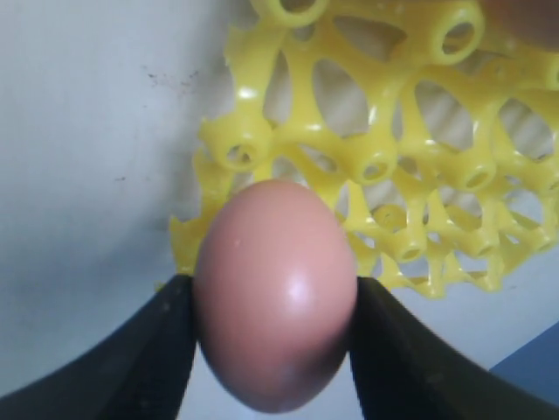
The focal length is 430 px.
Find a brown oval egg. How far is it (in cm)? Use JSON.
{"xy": [276, 282], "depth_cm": 9.8}
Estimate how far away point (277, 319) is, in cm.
9.7
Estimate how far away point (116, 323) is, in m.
0.255
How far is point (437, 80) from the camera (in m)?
0.167
